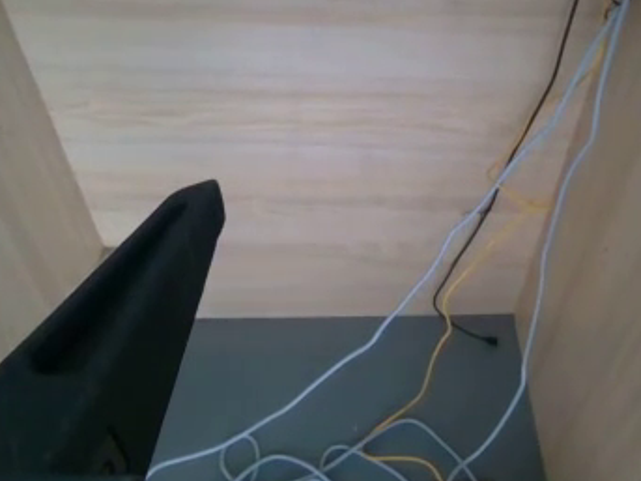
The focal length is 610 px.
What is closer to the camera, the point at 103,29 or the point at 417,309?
the point at 103,29

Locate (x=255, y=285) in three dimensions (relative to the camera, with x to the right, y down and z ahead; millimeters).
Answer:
(-109, 83, 1123)

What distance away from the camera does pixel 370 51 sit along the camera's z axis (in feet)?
2.550

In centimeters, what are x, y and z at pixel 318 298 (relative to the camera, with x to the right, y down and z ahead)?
(0.2, 11.0, 114.4)

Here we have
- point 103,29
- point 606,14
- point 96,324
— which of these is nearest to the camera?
point 96,324

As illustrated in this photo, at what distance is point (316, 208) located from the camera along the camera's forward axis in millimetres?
980

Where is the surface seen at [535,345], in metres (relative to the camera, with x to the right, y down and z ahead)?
(0.371, 0.184, 1.023)

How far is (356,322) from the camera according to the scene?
1.154m

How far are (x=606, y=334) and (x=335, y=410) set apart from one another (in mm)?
493

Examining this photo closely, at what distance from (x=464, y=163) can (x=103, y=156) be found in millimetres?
508

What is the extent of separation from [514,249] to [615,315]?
309 mm

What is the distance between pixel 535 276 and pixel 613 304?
29.7 cm

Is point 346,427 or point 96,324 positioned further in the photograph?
point 346,427

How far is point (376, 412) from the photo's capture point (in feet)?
3.471

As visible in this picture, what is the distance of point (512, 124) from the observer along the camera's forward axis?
32.92 inches

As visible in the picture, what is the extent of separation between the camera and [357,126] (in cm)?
85.9

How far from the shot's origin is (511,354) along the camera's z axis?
3.593 feet

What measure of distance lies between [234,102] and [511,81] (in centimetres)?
36.7

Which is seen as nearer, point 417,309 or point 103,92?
point 103,92

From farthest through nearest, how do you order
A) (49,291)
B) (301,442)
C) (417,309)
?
(417,309), (301,442), (49,291)

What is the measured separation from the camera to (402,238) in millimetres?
1019

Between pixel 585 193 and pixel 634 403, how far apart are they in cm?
28.5

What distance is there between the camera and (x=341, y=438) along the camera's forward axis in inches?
40.93
